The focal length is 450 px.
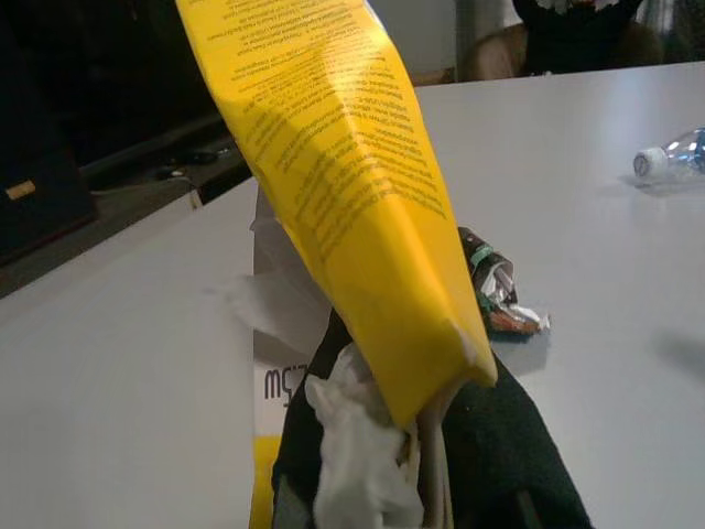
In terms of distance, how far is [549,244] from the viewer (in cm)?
35.4

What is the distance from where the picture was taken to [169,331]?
1.150 ft

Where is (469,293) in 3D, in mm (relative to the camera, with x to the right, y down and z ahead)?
(17, 4, 67)

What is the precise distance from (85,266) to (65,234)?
0.227 feet

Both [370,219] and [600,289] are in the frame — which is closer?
[370,219]

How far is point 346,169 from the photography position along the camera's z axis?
0.07m

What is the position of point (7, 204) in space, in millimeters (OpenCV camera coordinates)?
(-597, -102, 762)

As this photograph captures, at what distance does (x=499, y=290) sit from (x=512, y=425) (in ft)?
0.75

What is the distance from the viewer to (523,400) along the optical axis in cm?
6.8

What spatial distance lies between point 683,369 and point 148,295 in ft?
1.31

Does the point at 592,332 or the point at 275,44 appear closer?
the point at 275,44

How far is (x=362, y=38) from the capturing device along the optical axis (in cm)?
9.5

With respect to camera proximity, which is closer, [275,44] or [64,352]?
[275,44]

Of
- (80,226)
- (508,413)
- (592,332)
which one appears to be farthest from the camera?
(80,226)

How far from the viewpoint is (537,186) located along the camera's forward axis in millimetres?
443

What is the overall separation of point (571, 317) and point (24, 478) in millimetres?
332

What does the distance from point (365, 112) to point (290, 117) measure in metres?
0.01

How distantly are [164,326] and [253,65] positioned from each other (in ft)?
1.02

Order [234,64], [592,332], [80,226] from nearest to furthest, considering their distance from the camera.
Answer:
[234,64], [592,332], [80,226]

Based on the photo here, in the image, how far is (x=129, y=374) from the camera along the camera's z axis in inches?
12.35

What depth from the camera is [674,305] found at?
27.3 centimetres

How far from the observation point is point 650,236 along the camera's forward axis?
339mm

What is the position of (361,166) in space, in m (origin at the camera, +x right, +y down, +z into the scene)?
(0.001, -0.015, 0.070)
